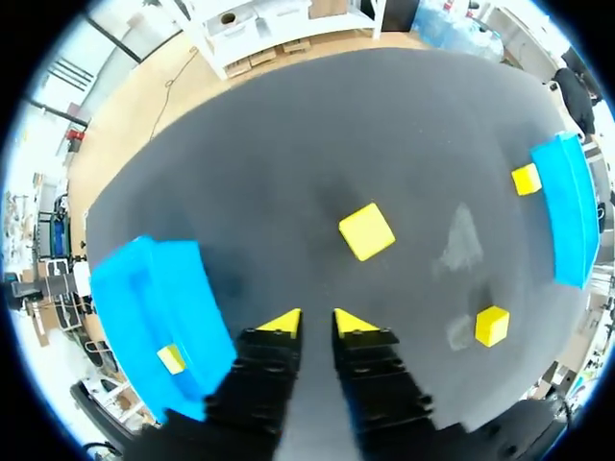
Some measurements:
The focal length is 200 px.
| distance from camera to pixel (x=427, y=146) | 6.5 inches |
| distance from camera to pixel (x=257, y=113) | 6.9 inches |
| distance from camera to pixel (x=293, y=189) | 6.8 inches |
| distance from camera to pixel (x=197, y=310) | 5.5 inches |
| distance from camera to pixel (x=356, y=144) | 6.7 inches |
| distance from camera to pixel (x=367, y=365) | 2.7 inches |
